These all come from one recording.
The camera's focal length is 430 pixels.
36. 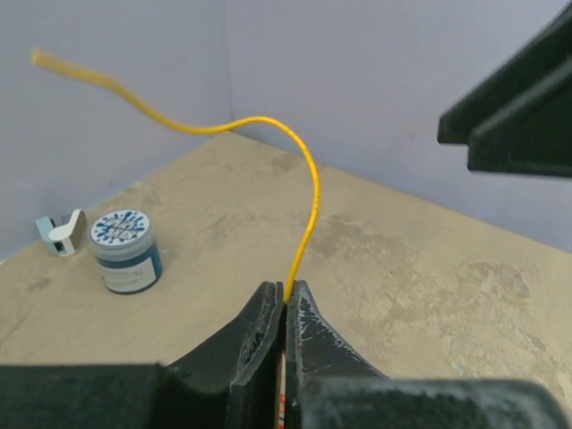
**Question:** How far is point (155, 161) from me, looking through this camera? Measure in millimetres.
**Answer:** Maybe 676 mm.

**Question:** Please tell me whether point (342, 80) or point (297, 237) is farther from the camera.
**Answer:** Point (342, 80).

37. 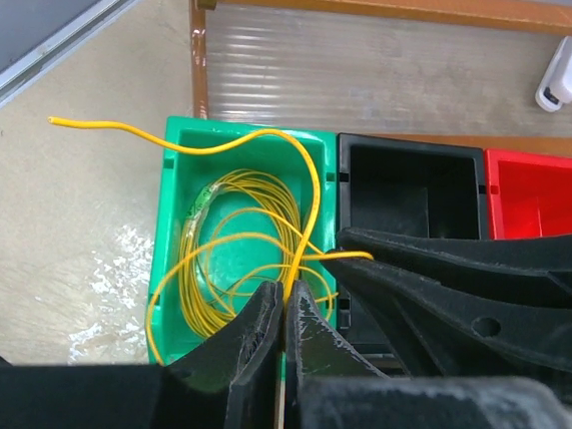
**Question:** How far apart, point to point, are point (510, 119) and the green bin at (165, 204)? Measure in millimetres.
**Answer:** Around 378 mm.

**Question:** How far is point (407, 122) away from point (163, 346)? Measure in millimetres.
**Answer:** 305 mm or so.

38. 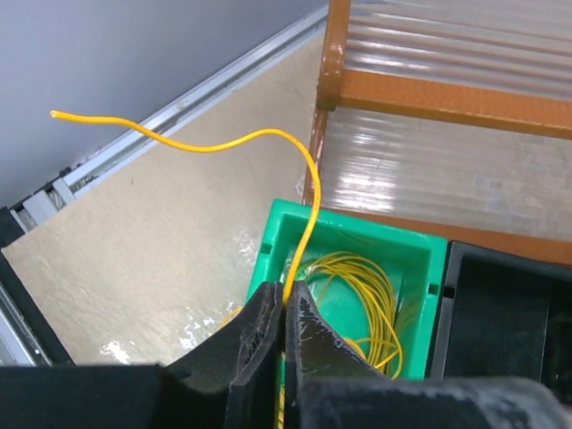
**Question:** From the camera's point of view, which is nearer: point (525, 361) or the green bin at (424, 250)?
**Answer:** The green bin at (424, 250) is closest.

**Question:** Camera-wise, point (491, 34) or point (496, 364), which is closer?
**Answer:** Point (496, 364) is in front.

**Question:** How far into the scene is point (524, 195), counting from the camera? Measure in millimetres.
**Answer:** 371 mm.

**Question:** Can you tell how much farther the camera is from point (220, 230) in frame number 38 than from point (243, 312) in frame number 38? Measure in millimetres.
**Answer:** 258 mm farther.

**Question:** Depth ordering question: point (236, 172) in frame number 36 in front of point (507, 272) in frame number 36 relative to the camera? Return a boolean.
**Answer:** False

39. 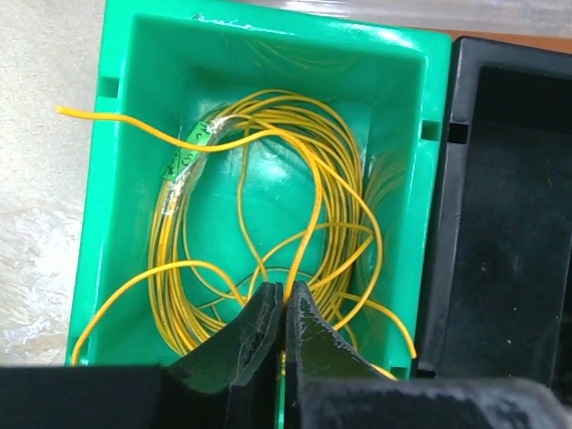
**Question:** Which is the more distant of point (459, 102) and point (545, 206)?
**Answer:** The farther one is point (545, 206).

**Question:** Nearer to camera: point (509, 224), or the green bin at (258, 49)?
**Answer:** The closer one is the green bin at (258, 49).

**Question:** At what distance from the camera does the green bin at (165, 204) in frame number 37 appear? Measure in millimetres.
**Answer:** It's about 284 mm away.

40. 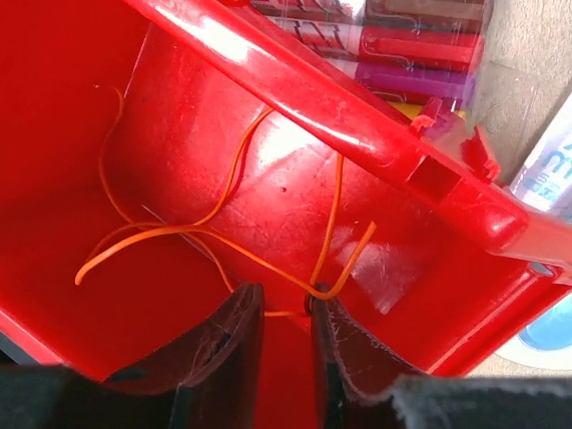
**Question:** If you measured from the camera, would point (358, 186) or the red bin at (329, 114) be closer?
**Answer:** That would be the red bin at (329, 114).

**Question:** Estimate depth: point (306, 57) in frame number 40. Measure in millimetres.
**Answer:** It's roughly 83 mm from the lens.

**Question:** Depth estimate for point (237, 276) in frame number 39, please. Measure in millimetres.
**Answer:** Close to 224 mm.

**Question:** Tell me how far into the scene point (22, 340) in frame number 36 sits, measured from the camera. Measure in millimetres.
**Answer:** Close to 431 mm.

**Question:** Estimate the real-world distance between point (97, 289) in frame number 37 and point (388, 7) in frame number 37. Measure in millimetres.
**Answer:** It's about 287 mm.

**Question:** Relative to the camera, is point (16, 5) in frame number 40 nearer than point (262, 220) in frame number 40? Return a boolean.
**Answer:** True

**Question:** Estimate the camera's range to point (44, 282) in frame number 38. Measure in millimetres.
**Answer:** Roughly 358 mm from the viewpoint.

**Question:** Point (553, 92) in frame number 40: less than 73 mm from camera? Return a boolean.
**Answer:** False

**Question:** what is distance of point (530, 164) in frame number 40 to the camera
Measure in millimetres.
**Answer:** Around 150 mm.

